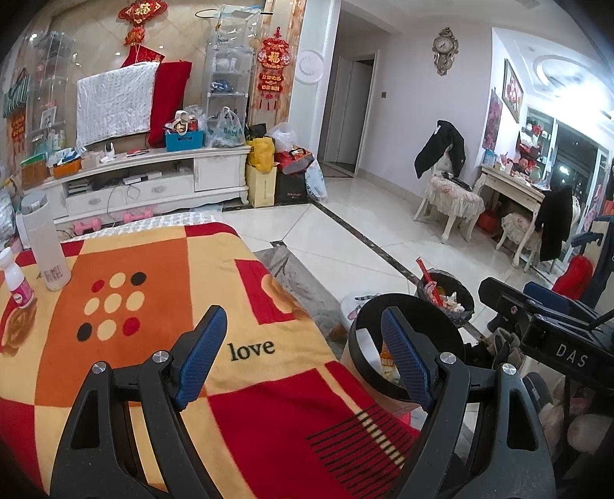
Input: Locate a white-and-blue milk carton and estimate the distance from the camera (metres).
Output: I can't answer that: there isn't a white-and-blue milk carton in the photo.
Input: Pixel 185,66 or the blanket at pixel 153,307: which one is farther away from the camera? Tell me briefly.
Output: Of the two, pixel 185,66 and the blanket at pixel 153,307, the farther is pixel 185,66.
